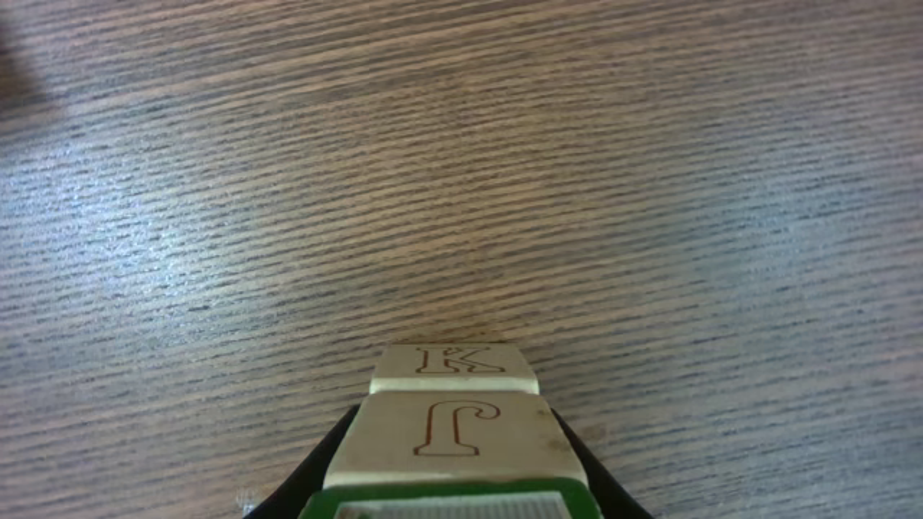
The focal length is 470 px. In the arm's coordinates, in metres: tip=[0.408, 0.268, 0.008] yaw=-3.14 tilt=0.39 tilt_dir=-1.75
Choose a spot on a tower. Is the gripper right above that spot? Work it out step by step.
Tower: pixel (455, 431)
Going straight down, the gripper lands at: (450, 396)
Error right in the image ≈ -0.002 m
Error up in the image ≈ 0.009 m, after correcting for the viewing angle (in raw pixels, the point is below the landing spot)
Image right, in the arm's axes = (cos(yaw), sin(yaw)) = (cos(-3.14), sin(-3.14)) = (-1.000, -0.002)
Image up, in the arm's axes = (-sin(yaw), cos(yaw)) = (0.002, -1.000)
Move = error right × image right + error up × image up = -0.002 × (-1.000, -0.002) + 0.009 × (0.002, -1.000) = (0.002, -0.009) m
New position = tip + move = (0.408, 0.268) + (0.002, -0.009) = (0.410, 0.259) m
Length of the move = √(0.002² + (-0.009)²) = 0.009 m
Lined up (within 0.02 m)? 0.009 < 0.02, so yes
